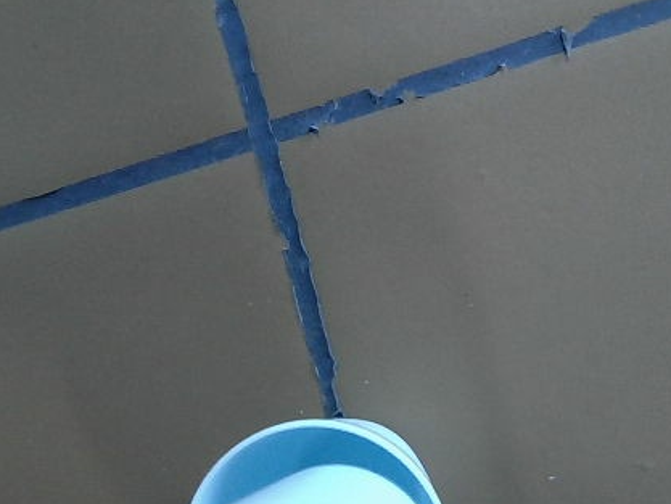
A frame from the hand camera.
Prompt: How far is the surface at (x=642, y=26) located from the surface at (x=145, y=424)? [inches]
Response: 9.9 in

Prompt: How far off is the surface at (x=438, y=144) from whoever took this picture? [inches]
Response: 11.5 in

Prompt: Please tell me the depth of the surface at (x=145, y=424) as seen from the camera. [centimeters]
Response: 30.5 cm

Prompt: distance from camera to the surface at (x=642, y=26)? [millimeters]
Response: 283 mm

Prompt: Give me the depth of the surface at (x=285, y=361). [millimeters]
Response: 297 mm

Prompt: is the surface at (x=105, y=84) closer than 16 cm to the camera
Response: Nope

